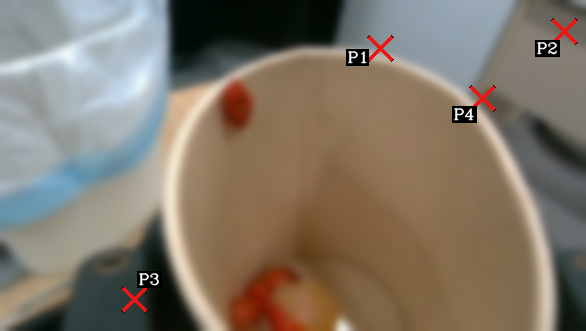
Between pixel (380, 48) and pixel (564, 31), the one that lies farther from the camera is pixel (380, 48).
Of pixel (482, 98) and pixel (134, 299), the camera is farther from pixel (482, 98).
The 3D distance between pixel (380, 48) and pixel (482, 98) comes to 50 centimeters.
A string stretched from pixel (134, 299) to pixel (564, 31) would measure 143 centimeters.
